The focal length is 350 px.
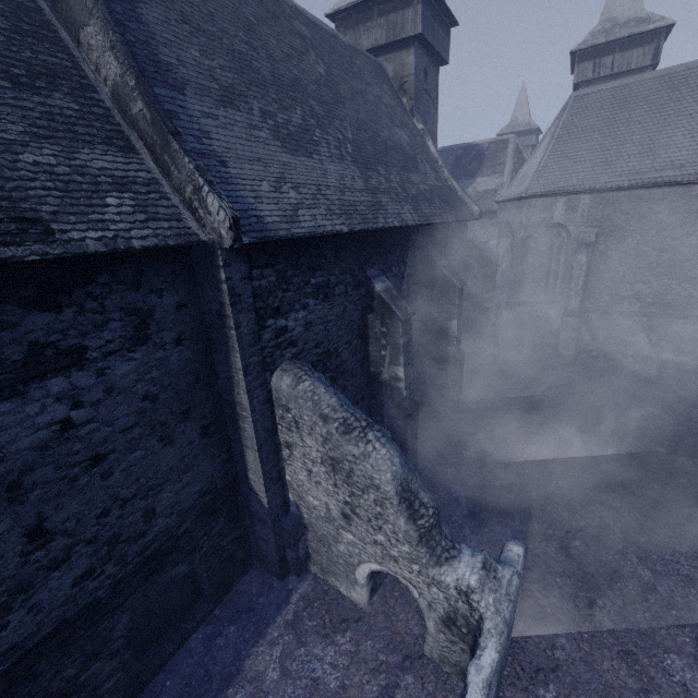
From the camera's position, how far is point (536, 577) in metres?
7.15

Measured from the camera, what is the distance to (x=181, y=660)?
6199 millimetres

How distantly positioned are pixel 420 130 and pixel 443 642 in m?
17.0

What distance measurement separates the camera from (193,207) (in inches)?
200

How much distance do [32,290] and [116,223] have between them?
117 centimetres

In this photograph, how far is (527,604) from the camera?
21.9 ft

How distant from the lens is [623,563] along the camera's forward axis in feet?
24.0

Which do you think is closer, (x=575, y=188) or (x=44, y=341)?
(x=44, y=341)

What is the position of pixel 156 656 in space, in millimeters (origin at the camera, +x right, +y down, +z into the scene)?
(-3396, 5416, 6156)

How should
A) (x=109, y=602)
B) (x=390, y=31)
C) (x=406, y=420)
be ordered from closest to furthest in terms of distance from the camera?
(x=109, y=602), (x=406, y=420), (x=390, y=31)

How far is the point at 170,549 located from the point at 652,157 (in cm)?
2082

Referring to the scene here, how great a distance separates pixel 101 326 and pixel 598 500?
11.3m

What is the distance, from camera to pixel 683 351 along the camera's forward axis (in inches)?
583

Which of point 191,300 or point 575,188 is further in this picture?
point 575,188

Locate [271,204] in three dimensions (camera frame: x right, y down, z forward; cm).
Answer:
(-131, -242, 584)

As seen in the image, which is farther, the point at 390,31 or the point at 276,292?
the point at 390,31

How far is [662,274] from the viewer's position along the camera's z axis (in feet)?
48.0

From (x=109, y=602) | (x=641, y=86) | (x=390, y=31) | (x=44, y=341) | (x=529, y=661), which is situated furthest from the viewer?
(x=641, y=86)

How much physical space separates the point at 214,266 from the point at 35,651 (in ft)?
17.9

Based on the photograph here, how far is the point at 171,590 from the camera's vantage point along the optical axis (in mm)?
6484

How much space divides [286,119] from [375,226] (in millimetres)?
2982

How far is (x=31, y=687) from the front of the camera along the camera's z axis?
14.4ft

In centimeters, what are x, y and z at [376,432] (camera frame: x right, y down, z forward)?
(46, 139, 580)
